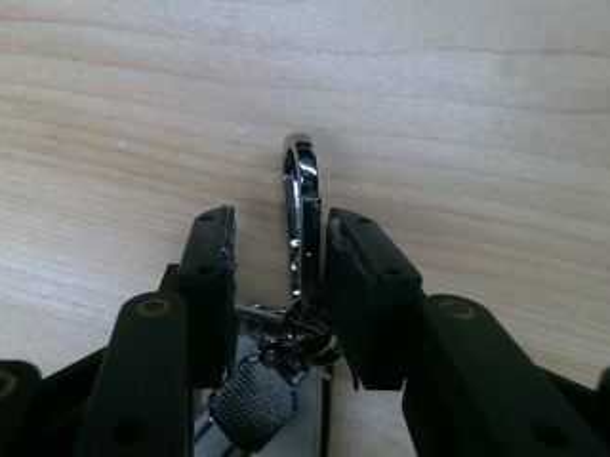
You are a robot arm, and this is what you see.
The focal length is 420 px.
Question: If I'm looking through this camera, how far away is the slim snap hook @ (302, 204) (cm)? Roughly is fine.
Answer: The z-distance from the camera to the slim snap hook @ (302, 204) is 9 cm.

Question: Tell me the distance from the viewpoint to the knurled knob @ (252, 412). (Unit: cm) Roughly is fine.
Answer: The camera is separated from the knurled knob @ (252, 412) by 8 cm.

Question: Does the knurled knob @ (252, 412) stretch wider than 3.5 cm?
Answer: no

